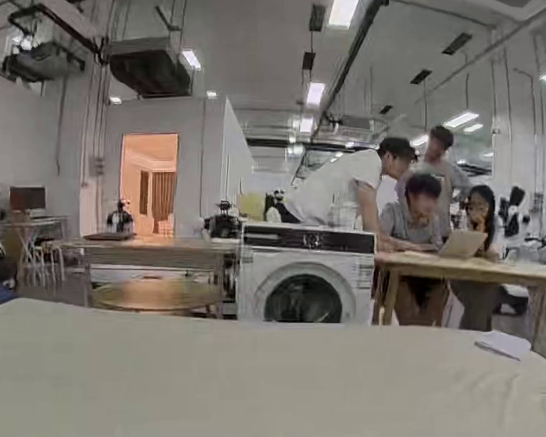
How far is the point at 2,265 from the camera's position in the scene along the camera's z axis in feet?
9.732

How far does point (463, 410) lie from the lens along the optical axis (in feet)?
1.667

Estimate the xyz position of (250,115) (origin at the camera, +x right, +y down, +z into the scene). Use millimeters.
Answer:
(-542, -2666, 8931)

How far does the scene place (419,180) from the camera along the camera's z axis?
7.255 ft

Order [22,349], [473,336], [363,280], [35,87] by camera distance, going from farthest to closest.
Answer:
[35,87], [363,280], [473,336], [22,349]

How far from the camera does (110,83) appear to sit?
6258 mm

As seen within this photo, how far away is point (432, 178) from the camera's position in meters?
2.196

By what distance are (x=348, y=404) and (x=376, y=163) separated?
1.678 metres

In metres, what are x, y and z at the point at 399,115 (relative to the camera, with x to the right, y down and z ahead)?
(3.359, -2.848, 9.047)

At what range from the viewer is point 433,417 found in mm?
486

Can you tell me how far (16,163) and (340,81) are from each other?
19.666 ft

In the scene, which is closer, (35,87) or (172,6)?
(35,87)

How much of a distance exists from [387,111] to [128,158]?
21.498 feet

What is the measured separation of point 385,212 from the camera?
2.309 meters

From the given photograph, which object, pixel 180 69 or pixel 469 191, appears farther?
pixel 180 69

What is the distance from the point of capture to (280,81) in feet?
28.554

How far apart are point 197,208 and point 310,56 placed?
4.916 meters

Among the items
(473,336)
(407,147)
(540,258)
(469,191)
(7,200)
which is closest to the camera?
(473,336)

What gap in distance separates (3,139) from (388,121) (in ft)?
28.260

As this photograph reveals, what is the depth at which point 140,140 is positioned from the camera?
650.8cm

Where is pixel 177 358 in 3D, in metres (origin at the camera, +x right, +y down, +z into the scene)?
(-0.201, 0.289, 0.680)

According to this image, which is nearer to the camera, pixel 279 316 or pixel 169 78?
pixel 279 316

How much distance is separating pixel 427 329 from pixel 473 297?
1.421 meters
